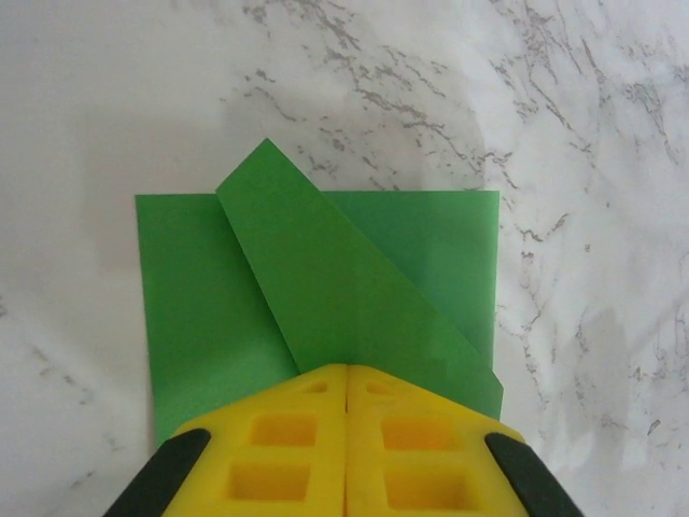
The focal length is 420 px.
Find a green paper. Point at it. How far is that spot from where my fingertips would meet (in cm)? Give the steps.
Where the fingertips would meet: pixel (347, 388), depth ≈ 9.5 cm
Green paper: pixel (342, 306), depth ≈ 9.4 cm
Ahead = object depth − fingertip depth = 9.4 − 9.5 = -0.1 cm
Right of the fingertips ≈ -0.1 cm
Down from the fingertips ≈ -1.9 cm
Straight-line distance = √(ahead² + right² + down²) = √((-0.1)² + (-0.1)² + (-1.9)²) = 1.9 cm
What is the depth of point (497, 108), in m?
0.123
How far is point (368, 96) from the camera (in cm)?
9.7
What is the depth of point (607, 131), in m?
0.161
